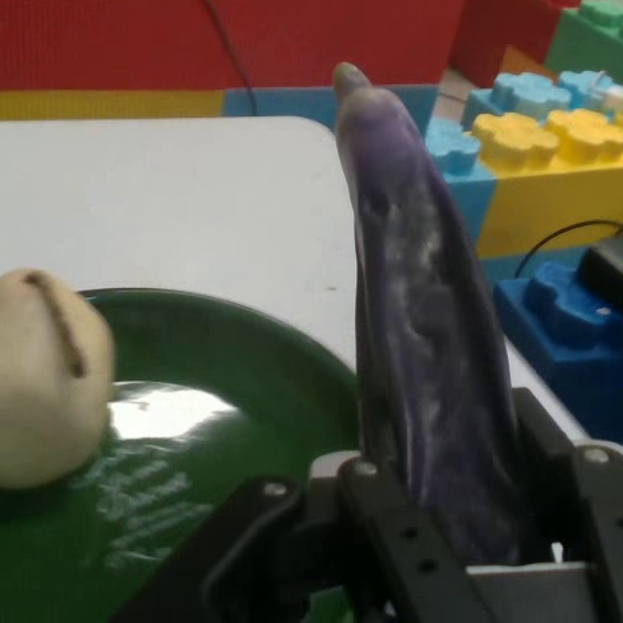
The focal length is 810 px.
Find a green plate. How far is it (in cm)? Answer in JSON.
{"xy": [229, 395], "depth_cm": 39.8}
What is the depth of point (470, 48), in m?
2.399
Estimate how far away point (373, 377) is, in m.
0.172
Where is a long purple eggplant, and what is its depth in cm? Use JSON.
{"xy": [432, 365], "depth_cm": 16.6}
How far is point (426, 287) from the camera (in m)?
0.172
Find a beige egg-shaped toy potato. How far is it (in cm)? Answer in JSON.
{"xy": [22, 385], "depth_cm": 29.9}
